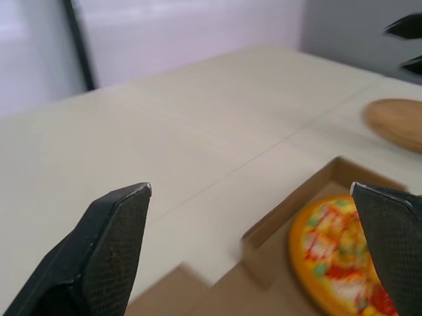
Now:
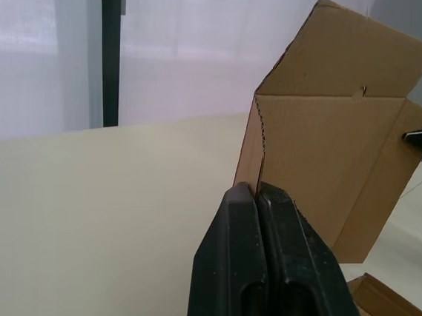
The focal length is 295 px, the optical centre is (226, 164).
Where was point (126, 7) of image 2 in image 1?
out of view
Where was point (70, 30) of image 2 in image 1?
[30, 12]
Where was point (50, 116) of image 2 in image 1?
[36, 95]
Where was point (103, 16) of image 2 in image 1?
out of view
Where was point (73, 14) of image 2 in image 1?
out of view
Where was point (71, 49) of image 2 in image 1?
[36, 30]
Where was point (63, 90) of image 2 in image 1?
[40, 69]
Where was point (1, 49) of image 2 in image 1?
out of view
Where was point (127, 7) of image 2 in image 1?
out of view
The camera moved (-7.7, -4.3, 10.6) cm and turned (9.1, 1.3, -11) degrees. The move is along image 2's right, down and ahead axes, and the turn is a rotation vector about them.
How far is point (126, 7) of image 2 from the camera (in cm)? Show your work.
Match in image 1: out of view, so can't triangulate
Estimated depth ≈ 64.6 cm
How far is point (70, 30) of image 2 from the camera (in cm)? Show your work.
Match in image 1: (30, 12)
Lens distortion: small
Corrected for the turn = (30, 12) rotated by (-9.1, -1.3, 11) degrees = (62, 33)
Disparity in x = 62 - 70 = -8 px, too small to triangulate
Estimated depth ≈ 59.8 cm
